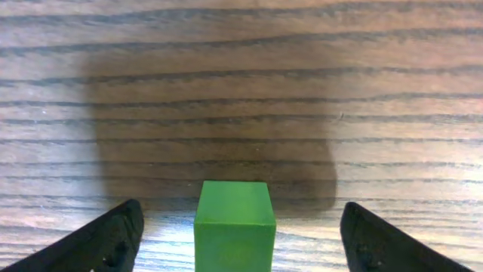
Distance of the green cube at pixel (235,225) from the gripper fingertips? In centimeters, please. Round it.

2 centimeters

